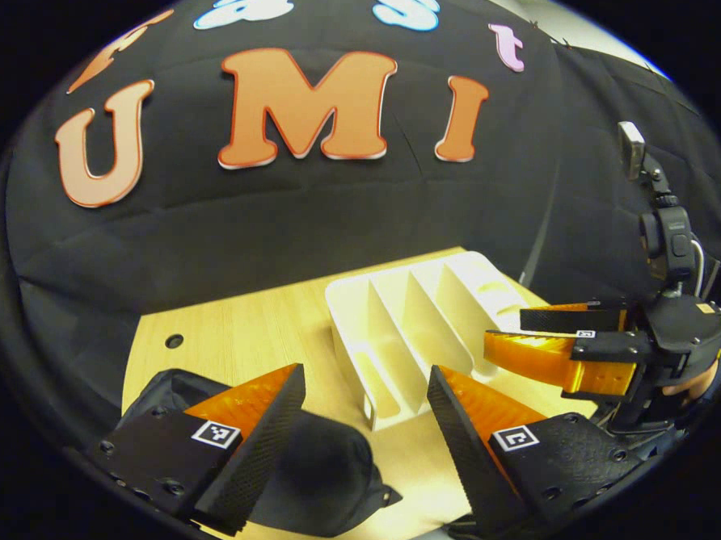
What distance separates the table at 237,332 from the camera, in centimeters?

54.8cm

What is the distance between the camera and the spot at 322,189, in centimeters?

56.4cm

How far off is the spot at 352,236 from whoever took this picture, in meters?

0.693m

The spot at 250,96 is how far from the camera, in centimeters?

34.9cm

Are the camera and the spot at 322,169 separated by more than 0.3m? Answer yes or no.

yes

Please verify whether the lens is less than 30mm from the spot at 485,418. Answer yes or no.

no

